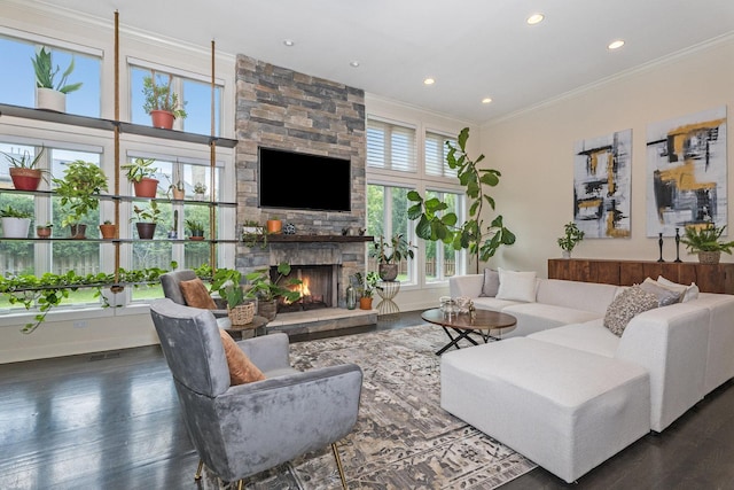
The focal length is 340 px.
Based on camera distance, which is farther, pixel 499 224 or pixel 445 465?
pixel 499 224

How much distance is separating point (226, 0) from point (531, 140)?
535 cm

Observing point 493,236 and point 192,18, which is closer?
point 192,18

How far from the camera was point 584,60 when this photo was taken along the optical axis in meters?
4.68

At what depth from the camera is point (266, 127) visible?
493 centimetres

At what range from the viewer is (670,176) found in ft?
14.9

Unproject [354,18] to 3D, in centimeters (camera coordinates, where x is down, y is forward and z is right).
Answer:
(-253, 384, -13)

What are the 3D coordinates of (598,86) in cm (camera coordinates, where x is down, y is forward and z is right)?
(-247, 535, 360)

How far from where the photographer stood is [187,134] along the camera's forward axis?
4.18 m

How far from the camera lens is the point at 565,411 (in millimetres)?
1717

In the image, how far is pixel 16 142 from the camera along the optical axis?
360 cm

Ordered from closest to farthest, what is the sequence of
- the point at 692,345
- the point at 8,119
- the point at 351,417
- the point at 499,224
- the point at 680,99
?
1. the point at 351,417
2. the point at 692,345
3. the point at 8,119
4. the point at 680,99
5. the point at 499,224

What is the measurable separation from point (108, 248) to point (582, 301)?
5.74 meters

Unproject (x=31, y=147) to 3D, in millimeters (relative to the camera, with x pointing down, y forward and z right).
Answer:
(-1048, 3688, -3606)

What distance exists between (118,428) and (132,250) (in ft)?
8.26

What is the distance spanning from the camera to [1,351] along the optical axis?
3.52 meters

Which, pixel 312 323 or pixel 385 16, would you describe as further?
pixel 312 323

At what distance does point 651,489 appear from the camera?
173 cm

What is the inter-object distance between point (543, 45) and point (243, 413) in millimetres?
5122

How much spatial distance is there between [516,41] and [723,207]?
3185 mm

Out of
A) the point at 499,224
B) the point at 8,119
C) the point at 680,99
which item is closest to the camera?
the point at 8,119

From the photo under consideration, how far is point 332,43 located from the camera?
436 centimetres

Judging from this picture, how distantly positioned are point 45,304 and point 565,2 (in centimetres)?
624
